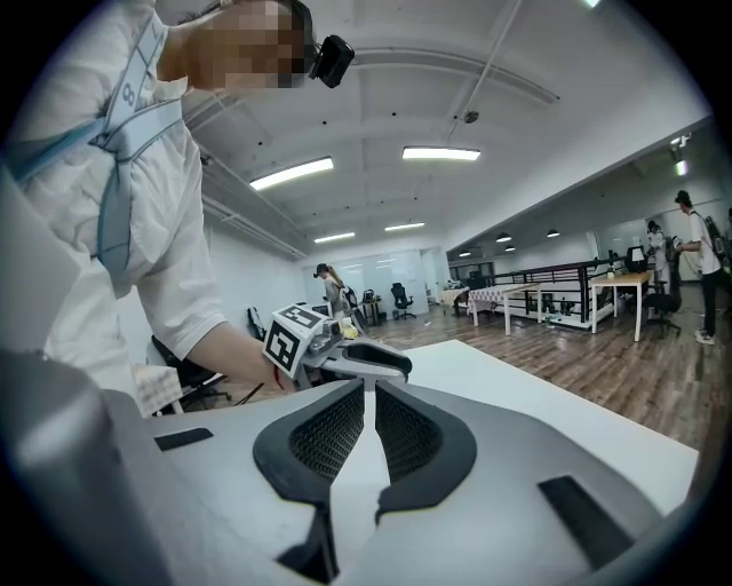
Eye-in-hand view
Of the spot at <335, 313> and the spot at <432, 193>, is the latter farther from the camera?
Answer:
Yes
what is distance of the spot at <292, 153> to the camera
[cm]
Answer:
226 cm
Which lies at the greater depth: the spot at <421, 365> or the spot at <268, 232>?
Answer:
The spot at <268, 232>
